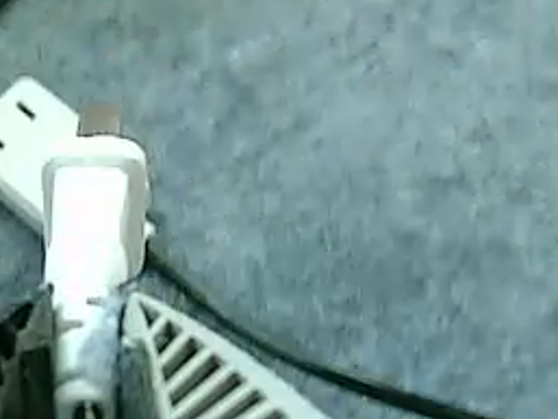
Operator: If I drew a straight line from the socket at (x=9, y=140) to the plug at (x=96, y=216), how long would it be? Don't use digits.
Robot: thirteen centimetres
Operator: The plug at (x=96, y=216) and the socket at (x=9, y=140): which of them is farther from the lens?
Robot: the socket
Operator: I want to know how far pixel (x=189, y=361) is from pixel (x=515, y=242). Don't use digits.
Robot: eighteen centimetres
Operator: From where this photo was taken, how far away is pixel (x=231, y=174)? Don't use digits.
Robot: twenty-eight centimetres
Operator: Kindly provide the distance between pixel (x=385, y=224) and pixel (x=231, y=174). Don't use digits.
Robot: four centimetres
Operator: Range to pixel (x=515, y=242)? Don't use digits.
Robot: twenty-eight centimetres
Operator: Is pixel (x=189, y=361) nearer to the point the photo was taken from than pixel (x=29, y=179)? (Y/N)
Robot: Y
